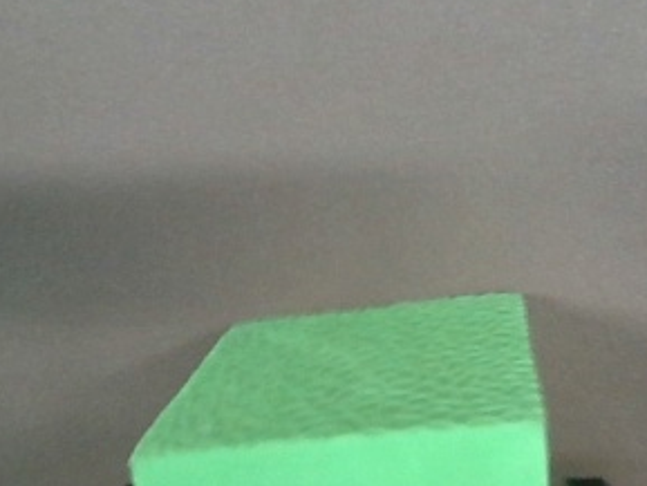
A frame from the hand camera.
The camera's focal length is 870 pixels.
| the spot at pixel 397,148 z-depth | 7 inches |
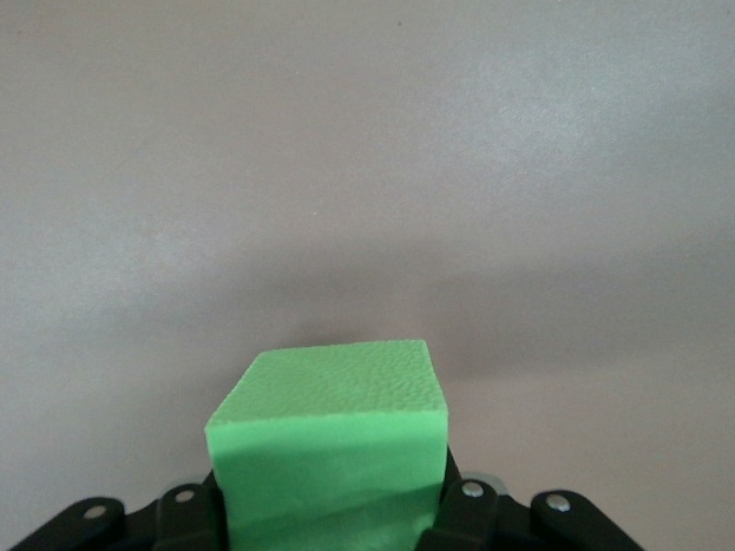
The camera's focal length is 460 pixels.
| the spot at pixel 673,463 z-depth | 11 inches |
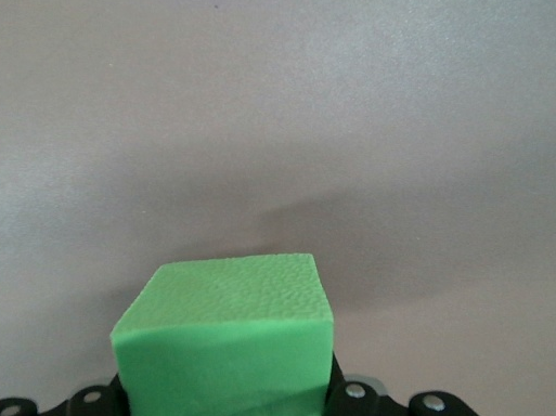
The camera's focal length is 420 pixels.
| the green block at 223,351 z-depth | 4 inches |
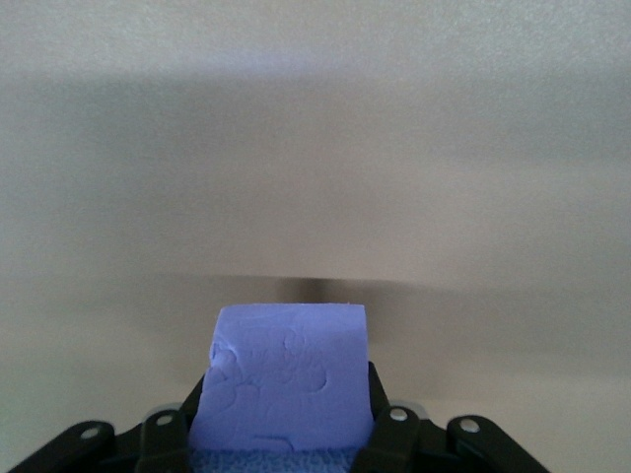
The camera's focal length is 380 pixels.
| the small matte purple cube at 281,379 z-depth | 5 inches |
